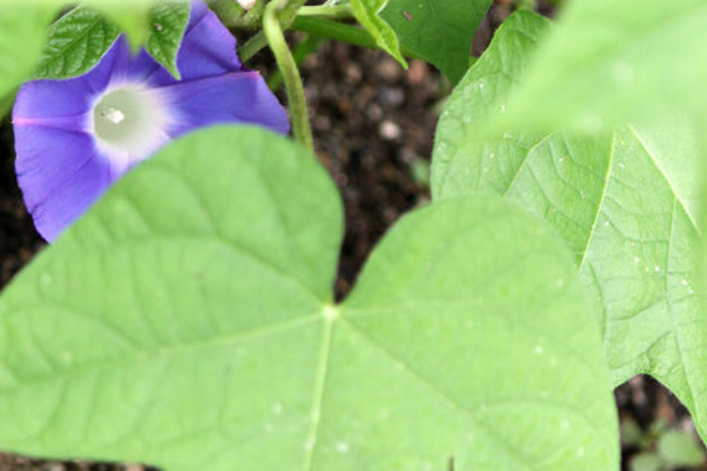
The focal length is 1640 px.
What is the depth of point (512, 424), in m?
0.225
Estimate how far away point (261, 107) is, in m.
0.284
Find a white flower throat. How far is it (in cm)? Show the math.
Location: (129, 122)
Endpoints: (97, 100), (163, 143)
Span in pixels = √((163 - 97)² + (143 - 100)²) = 79 px
True span ≈ 1.4 cm
Depth = focal length × true span / span in pixels = 1640 × 1.4 / 79 = 29.1 cm
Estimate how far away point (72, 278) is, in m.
0.213
